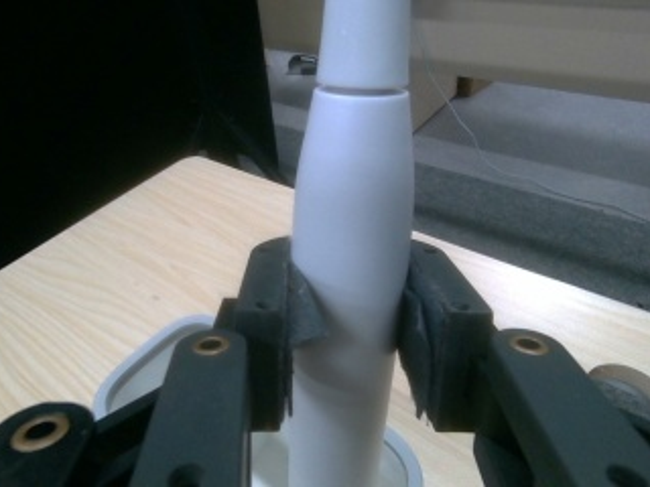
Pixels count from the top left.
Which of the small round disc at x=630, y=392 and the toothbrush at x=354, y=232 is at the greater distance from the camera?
small round disc

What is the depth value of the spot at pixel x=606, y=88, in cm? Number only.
121.2

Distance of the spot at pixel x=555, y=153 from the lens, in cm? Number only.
155.5

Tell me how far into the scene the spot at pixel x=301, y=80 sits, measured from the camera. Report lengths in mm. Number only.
2175

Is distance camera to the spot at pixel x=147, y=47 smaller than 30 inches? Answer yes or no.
no

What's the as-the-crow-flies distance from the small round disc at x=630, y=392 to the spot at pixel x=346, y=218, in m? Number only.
0.325

